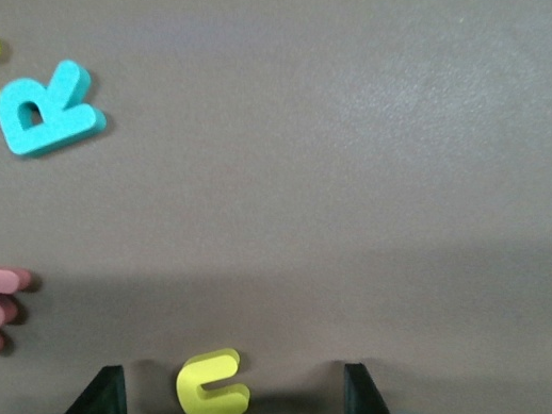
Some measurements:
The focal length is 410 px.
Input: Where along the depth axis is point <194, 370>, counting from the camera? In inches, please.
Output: 5.8 in.
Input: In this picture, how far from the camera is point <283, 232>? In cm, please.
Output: 15.3 cm.
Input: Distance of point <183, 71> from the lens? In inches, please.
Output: 6.0 in.
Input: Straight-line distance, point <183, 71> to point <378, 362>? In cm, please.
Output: 13.1 cm.
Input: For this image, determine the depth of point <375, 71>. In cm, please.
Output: 15.3 cm.
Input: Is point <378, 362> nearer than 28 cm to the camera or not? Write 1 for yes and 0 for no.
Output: 1
